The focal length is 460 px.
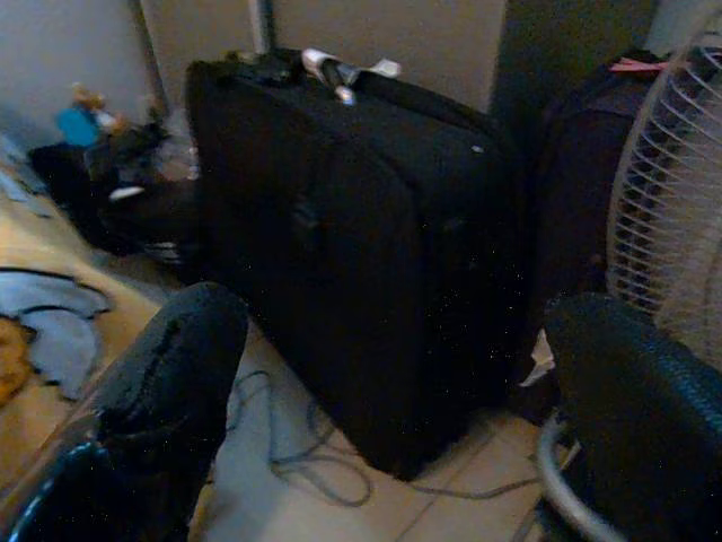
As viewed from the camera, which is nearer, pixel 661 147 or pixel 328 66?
pixel 661 147

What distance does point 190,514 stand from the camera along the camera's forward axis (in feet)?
0.231

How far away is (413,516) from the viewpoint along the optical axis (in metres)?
0.790

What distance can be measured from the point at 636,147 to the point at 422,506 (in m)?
0.708

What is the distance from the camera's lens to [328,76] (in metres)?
0.671

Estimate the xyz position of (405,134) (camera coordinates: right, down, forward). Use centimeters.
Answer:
(5.2, -15.4, 53.9)

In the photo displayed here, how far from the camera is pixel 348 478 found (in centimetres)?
84.1

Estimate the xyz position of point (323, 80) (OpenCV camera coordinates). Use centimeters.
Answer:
(-5.7, -27.6, 67.9)

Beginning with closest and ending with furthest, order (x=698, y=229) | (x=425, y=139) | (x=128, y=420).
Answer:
(x=128, y=420) < (x=698, y=229) < (x=425, y=139)

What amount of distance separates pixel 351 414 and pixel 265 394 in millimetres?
268

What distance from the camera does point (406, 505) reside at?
2.639 feet

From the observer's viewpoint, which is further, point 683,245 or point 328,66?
point 328,66

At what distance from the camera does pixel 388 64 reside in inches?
29.28

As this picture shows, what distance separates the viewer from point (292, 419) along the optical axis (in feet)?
3.076

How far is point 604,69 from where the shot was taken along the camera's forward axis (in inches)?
25.34

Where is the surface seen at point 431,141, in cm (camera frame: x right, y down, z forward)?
(8.1, -14.4, 53.0)

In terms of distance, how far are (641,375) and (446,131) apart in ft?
1.708

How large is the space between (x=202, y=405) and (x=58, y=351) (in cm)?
48.7

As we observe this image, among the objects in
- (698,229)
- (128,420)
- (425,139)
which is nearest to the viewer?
(128,420)

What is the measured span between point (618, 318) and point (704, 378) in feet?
0.060

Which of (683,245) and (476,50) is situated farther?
(476,50)

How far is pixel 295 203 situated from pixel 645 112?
1.497 feet

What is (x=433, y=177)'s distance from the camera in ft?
1.629
